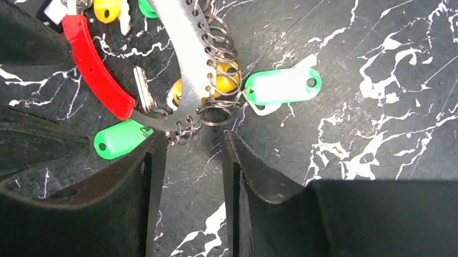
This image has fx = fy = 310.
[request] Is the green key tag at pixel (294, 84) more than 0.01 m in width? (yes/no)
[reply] yes
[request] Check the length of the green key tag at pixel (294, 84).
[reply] ~0.048 m
